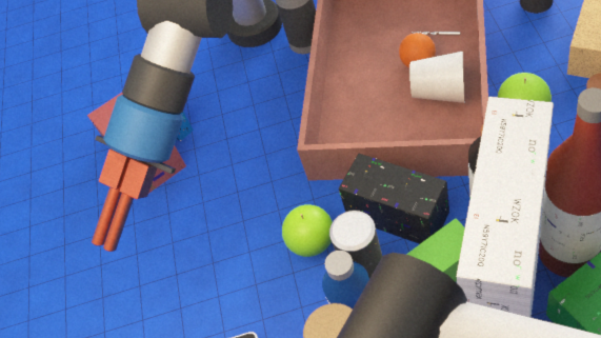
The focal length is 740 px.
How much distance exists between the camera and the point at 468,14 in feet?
3.886

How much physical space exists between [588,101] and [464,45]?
0.488 m

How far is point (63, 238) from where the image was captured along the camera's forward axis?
3.608 ft

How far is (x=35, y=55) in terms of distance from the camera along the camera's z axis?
1347 millimetres

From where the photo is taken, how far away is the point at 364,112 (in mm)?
1113

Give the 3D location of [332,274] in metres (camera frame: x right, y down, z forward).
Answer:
(0.034, 0.113, 0.799)

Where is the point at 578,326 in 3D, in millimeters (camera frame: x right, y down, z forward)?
(311, 177, 809)

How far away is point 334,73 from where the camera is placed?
1171 millimetres

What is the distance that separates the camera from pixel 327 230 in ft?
3.145

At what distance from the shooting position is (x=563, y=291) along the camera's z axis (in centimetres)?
82.3

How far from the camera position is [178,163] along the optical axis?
111.3cm

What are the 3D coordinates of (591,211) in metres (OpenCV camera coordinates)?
(0.311, 0.045, 0.769)

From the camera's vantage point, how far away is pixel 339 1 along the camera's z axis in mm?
1264
